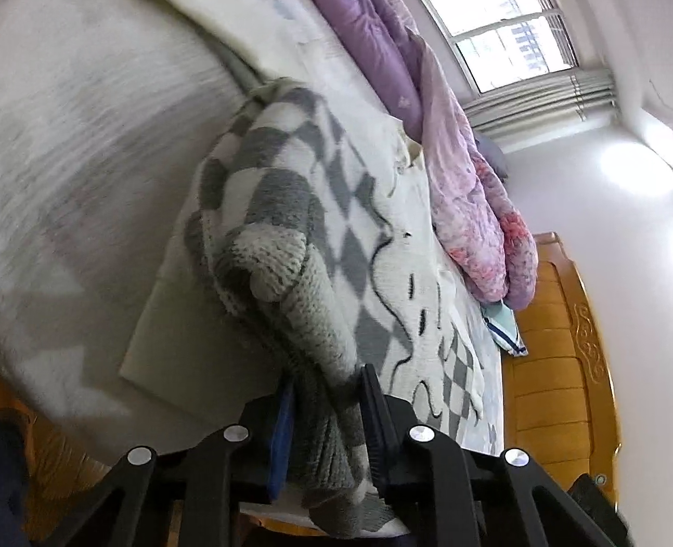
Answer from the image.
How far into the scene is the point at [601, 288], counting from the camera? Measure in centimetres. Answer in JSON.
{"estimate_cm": 147.0}

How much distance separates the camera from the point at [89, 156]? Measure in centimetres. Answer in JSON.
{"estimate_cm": 14.3}

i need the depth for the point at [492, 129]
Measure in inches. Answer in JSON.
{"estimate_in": 110.9}

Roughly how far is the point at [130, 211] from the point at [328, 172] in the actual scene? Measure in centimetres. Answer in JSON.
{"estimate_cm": 14.5}

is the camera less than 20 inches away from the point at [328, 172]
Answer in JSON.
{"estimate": true}

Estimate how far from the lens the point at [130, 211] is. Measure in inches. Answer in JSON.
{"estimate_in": 6.5}

